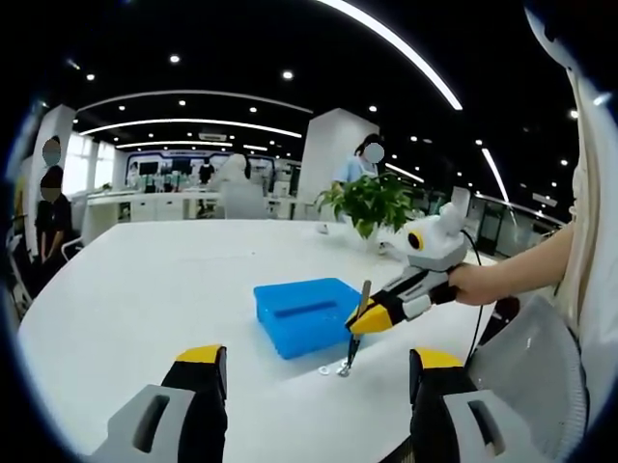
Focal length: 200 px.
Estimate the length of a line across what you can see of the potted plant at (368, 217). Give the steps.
Actual size: about 24.1 cm
Edge pixels: (357, 181), (375, 238)
Size in pixels = sqrt((375 - 357)^2 + (238 - 181)^2) = 60 px
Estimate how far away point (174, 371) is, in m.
0.061
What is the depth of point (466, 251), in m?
0.219
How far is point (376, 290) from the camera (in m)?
0.492
